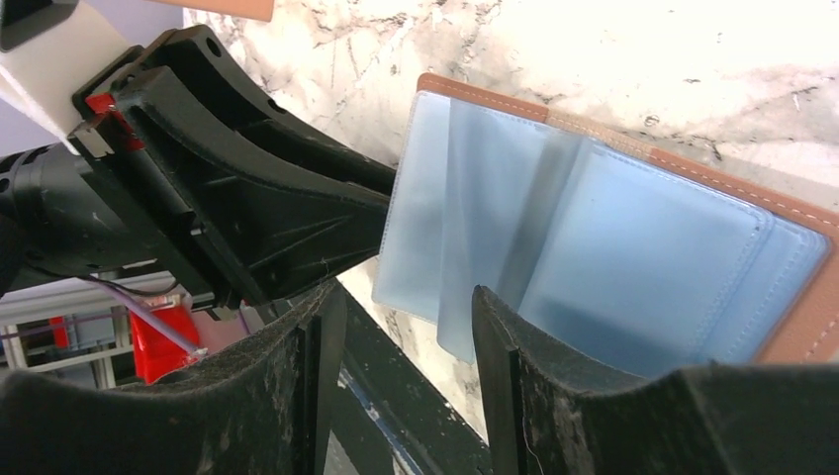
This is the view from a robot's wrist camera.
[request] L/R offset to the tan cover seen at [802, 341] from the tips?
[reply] right 9.5 cm
